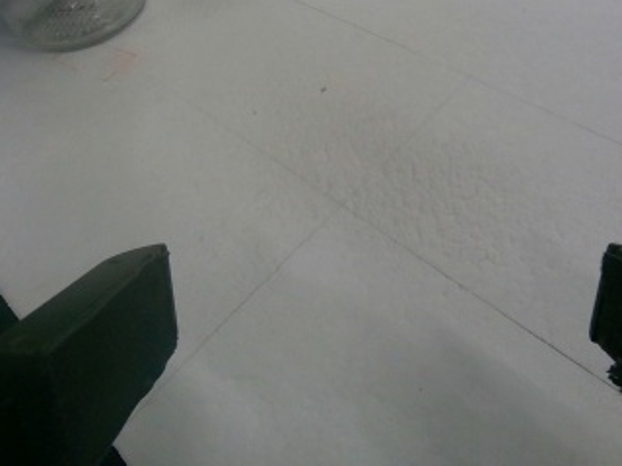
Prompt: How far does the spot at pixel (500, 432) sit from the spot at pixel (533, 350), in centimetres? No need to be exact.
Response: about 3 cm

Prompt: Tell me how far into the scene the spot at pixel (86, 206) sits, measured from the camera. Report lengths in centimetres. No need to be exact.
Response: about 19 cm

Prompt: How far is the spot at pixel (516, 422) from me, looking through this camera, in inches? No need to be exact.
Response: about 5 in

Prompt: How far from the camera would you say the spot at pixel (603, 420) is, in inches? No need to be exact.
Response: about 5 in

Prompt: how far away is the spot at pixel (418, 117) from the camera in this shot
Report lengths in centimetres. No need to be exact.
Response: about 19 cm

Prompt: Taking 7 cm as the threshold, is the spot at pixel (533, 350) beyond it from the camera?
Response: yes

